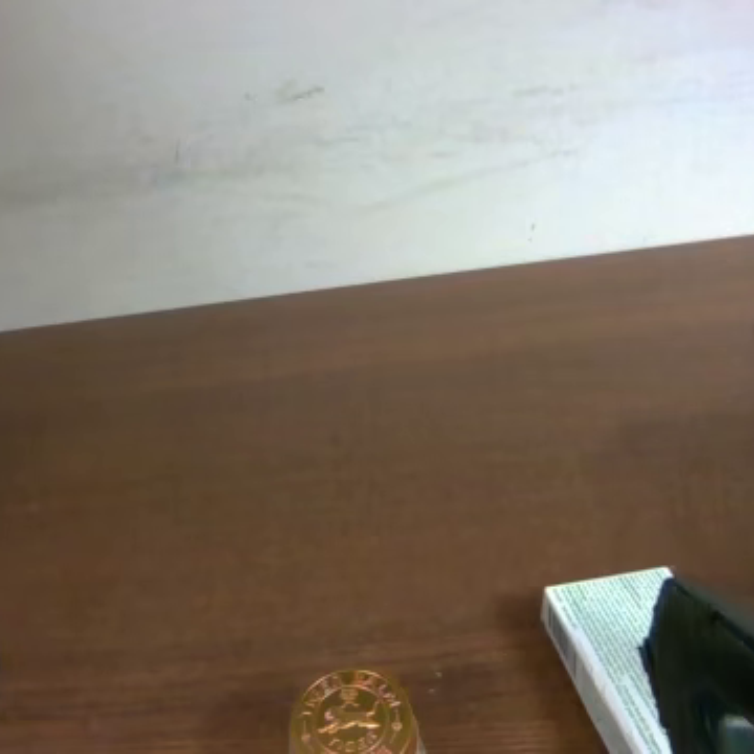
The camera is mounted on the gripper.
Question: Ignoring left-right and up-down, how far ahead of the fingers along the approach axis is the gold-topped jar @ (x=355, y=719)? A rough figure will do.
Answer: 0.07 meters

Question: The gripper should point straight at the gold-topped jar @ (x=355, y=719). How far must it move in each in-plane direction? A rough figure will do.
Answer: right: 0.01 meters, down: 0.11 meters

